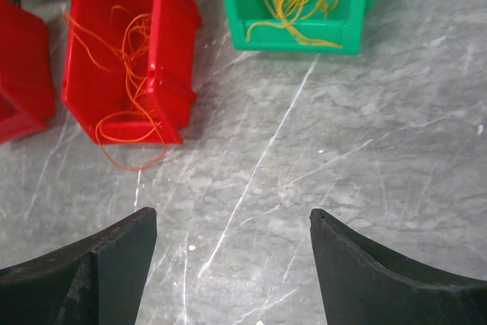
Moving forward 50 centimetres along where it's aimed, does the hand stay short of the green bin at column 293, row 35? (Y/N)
N

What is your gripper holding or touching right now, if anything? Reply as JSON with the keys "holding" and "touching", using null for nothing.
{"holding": null, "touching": null}

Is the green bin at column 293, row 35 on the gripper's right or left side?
right

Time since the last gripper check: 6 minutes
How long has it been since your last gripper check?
It has been 6 minutes since my last gripper check.

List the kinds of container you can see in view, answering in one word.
Bins

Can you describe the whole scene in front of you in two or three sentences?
Red bins sit at the upper left and a green bin sits at the top of a grey, marbled surface. Thin orange strands hang out of one red bin, and yellow strands lie in the green one. Two dark gripper fingers reach in from the lower edges with bare surface between them.

